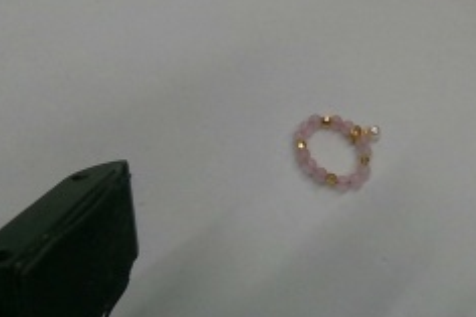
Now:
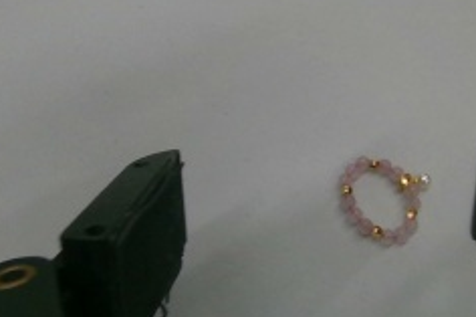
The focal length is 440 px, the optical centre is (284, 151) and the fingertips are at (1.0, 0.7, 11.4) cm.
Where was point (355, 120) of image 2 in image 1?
[306, 83]
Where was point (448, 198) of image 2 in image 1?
[398, 145]
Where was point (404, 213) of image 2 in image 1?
[357, 161]
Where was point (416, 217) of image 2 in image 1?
[368, 163]
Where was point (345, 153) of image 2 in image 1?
[298, 113]
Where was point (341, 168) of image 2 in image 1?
[295, 126]
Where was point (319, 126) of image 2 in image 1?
[272, 91]
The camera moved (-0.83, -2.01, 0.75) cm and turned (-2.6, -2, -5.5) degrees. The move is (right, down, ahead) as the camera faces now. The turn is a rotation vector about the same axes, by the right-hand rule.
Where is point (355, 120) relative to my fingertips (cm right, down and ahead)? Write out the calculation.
Same point in image 1: (306, 83)
Lens distortion: small
Without the rotation = (306, 83) rotated by (2.6, 2, 5.5) degrees = (329, 65)
Shift in y = 65 - 120 = -55 px
Pixels from centre = 65 - 151 = -86 px
Depth = (focal length · move down - pixels from centre · move ahead) / shift = (440 · (-2.01) - (-86) · 0.75) / (-55) = (-884.4 - (-64.5)) / (-55) = -819.9 / (-55) = 14.9 cm
Right of the camera = (x - centre x) · depth / focal length = (355 - 284) · 14.9 / 440 = 2.4 cm
Down from the camera = (y - centre y) · depth / focal length = (120 - 151) · 14.9 / 440 = -1.0 cm
From the fingertips = (right, down, depth) - fingertips = (2.4, -1.0, 14.9) - (1.0, 0.7, 11.4) = (1.4, -1.7, 3.5) cm
If I closed now, would that point be between the fingertips? no
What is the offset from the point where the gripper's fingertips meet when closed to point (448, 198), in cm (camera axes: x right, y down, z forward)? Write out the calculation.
Same point in image 1: (398, 145)
Lens distortion: small
Without the rotation = (398, 145) rotated by (2.6, 2, 5.5) degrees = (416, 137)
Shift in y = 137 - 198 = -61 px
Pixels from centre = 137 - 151 = -14 px
Depth = (focal length · move down - pixels from centre · move ahead) / shift = (440 · (-2.01) - (-14) · 0.75) / (-61) = (-884.4 - (-10.5)) / (-61) = -873.9 / (-61) = 14.3 cm
Right of the camera = (x - centre x) · depth / focal length = (448 - 284) · 14.3 / 440 = 5.3 cm
Down from the camera = (y - centre y) · depth / focal length = (198 - 151) · 14.3 / 440 = 1.5 cm
From the fingertips = (right, down, depth) - fingertips = (5.3, 1.5, 14.3) - (1.0, 0.7, 11.4) = (4.3, 0.8, 2.9) cm
If I closed now, would that point be between the fingertips? no
